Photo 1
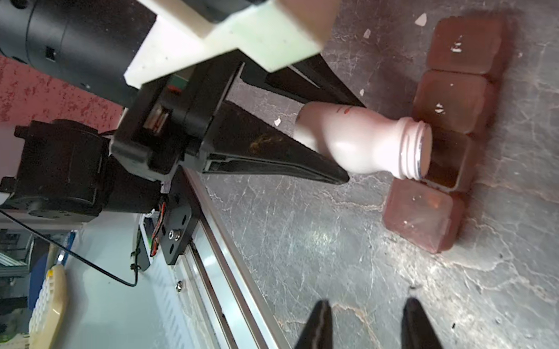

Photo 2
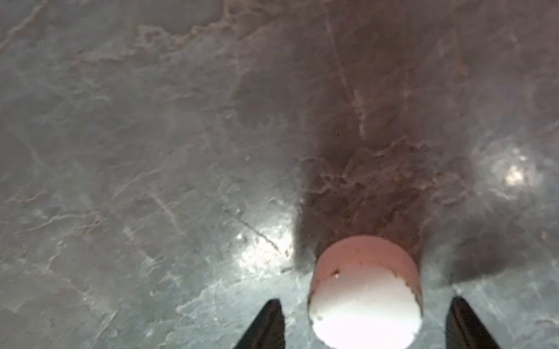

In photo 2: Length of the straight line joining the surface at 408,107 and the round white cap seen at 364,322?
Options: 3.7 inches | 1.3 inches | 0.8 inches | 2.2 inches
2.2 inches
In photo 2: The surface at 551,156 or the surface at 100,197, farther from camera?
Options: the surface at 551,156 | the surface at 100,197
the surface at 100,197
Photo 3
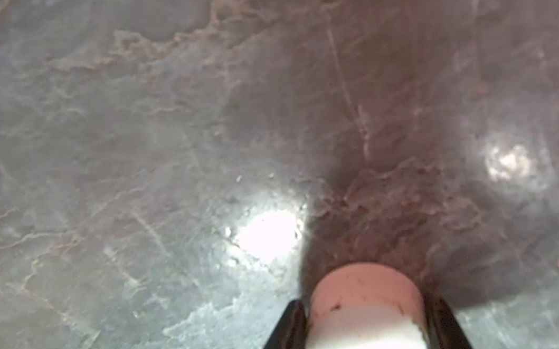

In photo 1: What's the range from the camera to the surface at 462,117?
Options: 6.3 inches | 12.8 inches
6.3 inches
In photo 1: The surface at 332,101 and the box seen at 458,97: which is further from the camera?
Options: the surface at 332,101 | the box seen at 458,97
the surface at 332,101
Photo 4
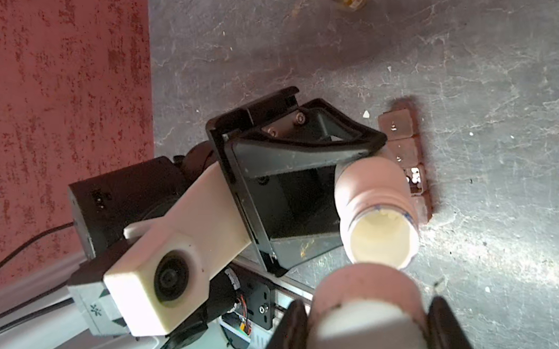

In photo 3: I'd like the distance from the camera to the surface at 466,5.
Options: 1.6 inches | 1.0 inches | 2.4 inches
2.4 inches
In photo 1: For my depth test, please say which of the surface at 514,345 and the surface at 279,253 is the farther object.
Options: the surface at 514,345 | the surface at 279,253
the surface at 279,253
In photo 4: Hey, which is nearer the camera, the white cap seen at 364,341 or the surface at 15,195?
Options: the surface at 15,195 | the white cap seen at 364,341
the white cap seen at 364,341
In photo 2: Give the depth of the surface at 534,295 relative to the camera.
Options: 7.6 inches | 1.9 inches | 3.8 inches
3.8 inches
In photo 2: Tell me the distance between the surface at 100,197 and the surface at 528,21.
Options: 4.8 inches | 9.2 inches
4.8 inches
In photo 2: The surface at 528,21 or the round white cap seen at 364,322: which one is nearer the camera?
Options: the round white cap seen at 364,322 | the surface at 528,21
the surface at 528,21
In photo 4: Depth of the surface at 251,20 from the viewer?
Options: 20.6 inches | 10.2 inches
20.6 inches
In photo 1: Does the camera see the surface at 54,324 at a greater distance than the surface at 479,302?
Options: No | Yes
Yes
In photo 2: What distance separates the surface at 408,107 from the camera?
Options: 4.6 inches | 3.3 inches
3.3 inches
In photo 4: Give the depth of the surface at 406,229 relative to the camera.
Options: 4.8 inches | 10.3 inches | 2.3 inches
4.8 inches
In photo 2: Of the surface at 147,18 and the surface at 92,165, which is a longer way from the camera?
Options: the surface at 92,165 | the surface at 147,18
the surface at 92,165
